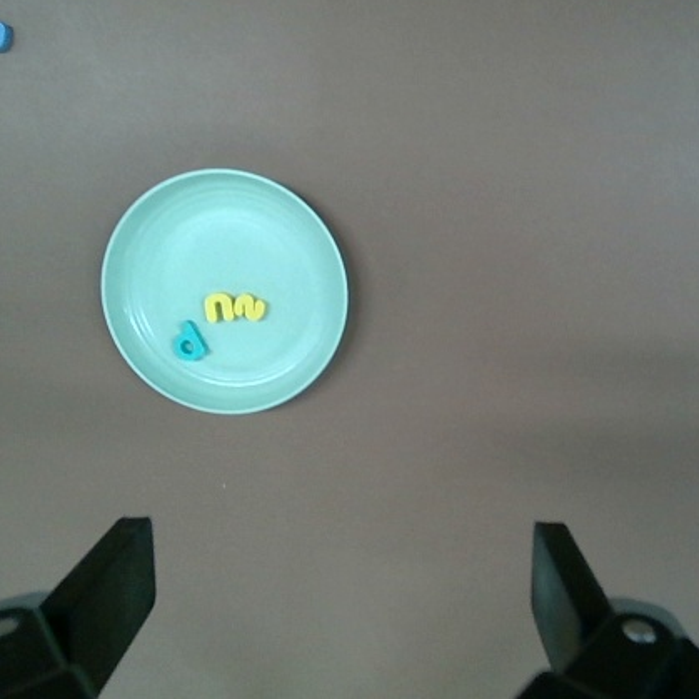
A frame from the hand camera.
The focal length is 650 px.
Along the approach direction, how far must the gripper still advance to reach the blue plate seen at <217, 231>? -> 374 millimeters
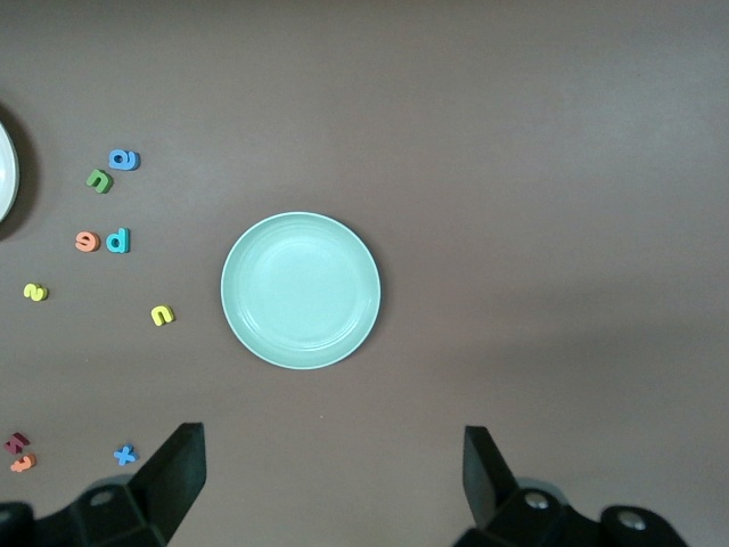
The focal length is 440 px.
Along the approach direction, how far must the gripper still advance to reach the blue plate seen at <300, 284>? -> 405 millimeters
